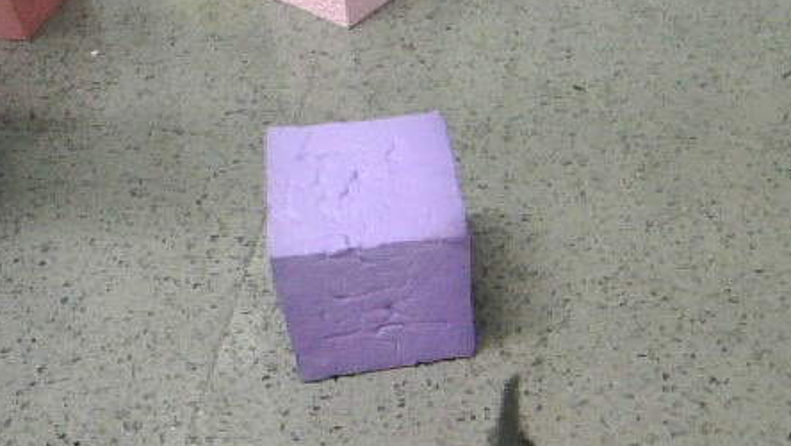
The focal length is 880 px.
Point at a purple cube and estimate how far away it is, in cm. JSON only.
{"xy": [366, 231], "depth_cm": 25.6}
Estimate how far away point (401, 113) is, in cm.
38.8
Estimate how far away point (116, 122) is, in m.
0.389
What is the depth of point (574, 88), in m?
0.397
